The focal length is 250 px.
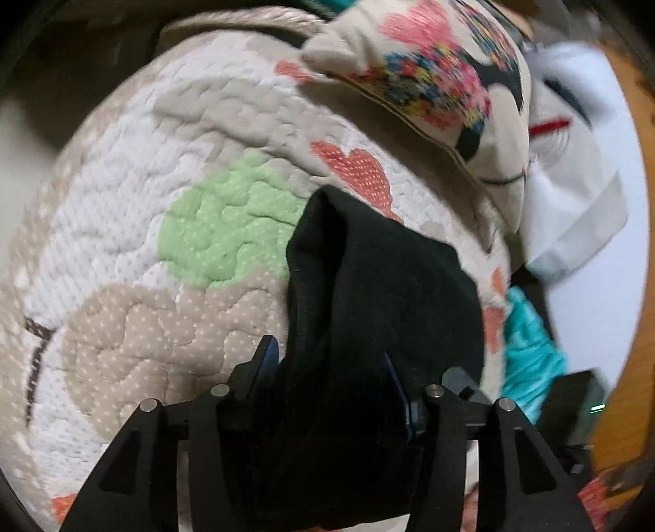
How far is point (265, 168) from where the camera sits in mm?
146

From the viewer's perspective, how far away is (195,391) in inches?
3.81

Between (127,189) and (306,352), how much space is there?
5.08 inches

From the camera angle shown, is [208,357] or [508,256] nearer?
[208,357]

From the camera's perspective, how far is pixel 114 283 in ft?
0.28

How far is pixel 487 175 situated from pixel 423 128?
11.0cm

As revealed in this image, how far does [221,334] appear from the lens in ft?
0.37

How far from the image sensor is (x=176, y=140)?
4.56 inches

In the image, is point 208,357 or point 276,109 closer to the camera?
point 208,357

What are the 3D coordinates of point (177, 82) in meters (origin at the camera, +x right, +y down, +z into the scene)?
(-0.112, -0.144, 0.121)

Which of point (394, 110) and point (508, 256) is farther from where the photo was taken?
point (508, 256)

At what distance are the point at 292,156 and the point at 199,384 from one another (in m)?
0.15

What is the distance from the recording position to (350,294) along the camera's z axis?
0.13 m

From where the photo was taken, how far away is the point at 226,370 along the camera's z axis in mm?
109

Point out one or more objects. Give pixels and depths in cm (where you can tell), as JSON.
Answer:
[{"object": "white paper bag", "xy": [573, 197]}, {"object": "quilted bedspread", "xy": [135, 229], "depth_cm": 9.7}, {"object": "black pants", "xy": [369, 295]}, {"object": "floral cushion", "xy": [434, 78], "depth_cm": 16.2}]

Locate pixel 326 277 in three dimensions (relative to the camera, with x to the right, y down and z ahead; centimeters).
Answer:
(0.0, 0.1, 14.3)

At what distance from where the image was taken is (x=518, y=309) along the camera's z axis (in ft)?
1.14

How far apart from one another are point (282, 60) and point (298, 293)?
233mm
